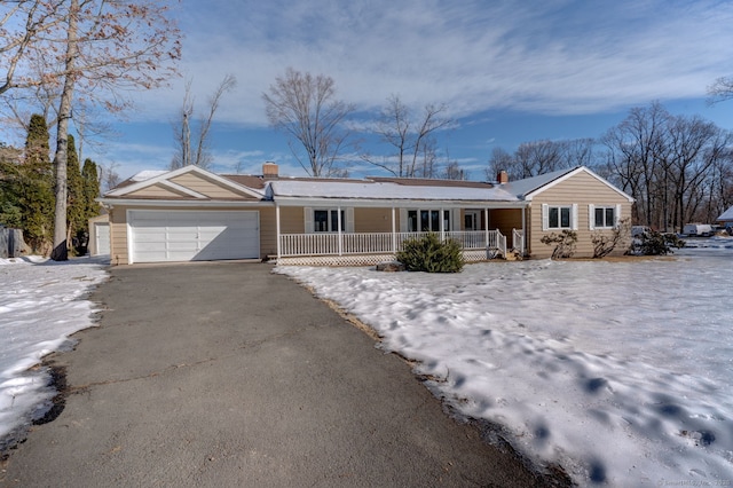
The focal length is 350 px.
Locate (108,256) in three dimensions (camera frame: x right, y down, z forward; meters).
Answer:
(-14.37, 0.67, 19.64)

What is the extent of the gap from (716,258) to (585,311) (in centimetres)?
1582

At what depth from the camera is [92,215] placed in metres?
22.8

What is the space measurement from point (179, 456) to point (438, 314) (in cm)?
395

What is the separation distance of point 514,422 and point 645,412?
0.95 meters

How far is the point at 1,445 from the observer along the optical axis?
7.43ft

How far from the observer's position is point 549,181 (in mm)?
17219

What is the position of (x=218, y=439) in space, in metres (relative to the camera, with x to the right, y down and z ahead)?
(-1.00, 1.31, 2.37)

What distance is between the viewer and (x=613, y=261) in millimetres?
14852

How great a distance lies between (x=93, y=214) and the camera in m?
22.9

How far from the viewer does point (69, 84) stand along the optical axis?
12531 mm

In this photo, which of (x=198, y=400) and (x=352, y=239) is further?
(x=352, y=239)

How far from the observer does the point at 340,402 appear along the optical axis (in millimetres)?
2895

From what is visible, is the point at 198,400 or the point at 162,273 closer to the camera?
the point at 198,400

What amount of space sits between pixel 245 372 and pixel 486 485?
239 cm

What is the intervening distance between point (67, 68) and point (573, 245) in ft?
68.3

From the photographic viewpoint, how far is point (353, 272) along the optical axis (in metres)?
11.1

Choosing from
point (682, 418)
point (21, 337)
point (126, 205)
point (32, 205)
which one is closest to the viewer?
point (682, 418)

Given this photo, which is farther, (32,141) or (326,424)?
(32,141)

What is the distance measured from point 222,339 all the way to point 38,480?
253 cm

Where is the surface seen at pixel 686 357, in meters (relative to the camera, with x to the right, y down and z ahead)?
(3.36, 1.20, 3.71)

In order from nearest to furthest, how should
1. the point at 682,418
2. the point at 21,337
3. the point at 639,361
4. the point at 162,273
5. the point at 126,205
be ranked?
the point at 682,418 → the point at 639,361 → the point at 21,337 → the point at 162,273 → the point at 126,205

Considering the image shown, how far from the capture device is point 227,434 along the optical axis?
242cm
